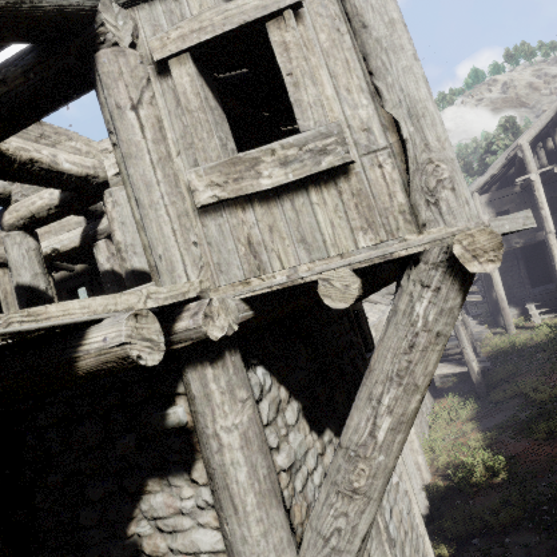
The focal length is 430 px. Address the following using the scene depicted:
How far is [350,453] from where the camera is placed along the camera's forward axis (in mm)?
3204

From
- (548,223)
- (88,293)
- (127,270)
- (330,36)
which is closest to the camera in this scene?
(330,36)

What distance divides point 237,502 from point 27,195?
6508mm

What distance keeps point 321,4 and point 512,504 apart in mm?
10093

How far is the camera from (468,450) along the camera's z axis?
11.7m

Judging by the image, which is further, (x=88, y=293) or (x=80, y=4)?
(x=88, y=293)

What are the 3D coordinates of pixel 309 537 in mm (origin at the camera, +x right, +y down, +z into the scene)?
(246, 2032, 3413)

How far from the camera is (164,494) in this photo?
12.2 feet

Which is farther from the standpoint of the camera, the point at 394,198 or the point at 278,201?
the point at 278,201

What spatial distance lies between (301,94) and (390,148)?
82cm

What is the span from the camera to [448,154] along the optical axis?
2904mm

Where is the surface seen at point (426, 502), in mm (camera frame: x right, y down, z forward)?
(3475, 5226, 10004)

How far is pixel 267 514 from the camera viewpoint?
3.40 m

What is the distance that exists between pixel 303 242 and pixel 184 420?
5.82ft

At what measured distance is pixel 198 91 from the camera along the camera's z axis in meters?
3.56

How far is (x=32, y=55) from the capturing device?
389 centimetres

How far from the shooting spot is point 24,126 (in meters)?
4.49

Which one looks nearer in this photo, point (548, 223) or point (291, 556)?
point (291, 556)

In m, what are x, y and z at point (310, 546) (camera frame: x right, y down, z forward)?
(0.25, 2.07, 3.36)

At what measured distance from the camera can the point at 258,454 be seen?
11.5ft

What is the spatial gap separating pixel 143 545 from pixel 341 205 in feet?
11.0

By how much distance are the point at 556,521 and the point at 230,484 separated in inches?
296

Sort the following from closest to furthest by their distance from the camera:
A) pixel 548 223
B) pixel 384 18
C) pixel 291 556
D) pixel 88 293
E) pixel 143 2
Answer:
pixel 384 18, pixel 291 556, pixel 143 2, pixel 88 293, pixel 548 223
